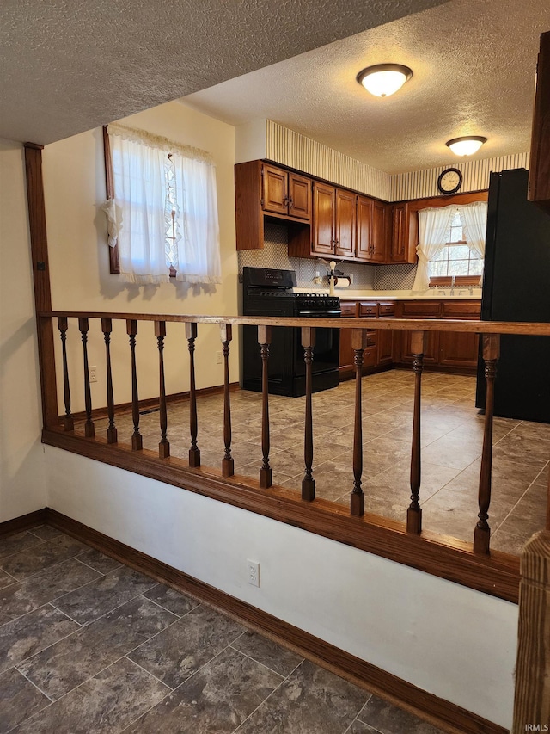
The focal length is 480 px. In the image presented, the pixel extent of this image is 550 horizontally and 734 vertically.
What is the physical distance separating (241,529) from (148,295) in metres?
2.35

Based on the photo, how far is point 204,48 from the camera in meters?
1.62

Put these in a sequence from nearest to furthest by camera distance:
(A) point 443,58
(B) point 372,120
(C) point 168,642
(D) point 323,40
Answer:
(D) point 323,40
(C) point 168,642
(A) point 443,58
(B) point 372,120

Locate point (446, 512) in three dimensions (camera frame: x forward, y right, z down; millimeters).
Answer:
(1953, 699, 592)

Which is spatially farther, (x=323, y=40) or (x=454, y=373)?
(x=454, y=373)

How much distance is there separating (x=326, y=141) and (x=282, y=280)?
1.49m

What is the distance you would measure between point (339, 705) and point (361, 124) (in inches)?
175

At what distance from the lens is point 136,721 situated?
152 cm

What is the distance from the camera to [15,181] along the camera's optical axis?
2.67 meters

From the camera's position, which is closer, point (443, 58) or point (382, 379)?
point (443, 58)

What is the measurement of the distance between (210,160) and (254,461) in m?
2.85

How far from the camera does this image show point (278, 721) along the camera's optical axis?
1511 millimetres

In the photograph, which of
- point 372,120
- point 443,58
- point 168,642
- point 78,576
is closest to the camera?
point 168,642

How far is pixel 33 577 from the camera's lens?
92.2 inches

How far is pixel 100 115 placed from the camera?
225 cm

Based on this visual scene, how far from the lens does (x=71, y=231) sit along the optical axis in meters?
3.21

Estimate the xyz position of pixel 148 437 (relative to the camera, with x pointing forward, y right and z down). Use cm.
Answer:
(297, -79, 44)

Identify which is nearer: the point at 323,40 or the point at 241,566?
the point at 323,40

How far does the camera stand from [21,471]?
112 inches

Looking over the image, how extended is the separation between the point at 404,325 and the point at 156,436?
6.48 feet

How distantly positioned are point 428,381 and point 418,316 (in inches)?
40.8

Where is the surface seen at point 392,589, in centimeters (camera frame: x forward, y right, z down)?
(158, 39, 73)

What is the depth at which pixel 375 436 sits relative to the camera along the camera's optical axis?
123 inches
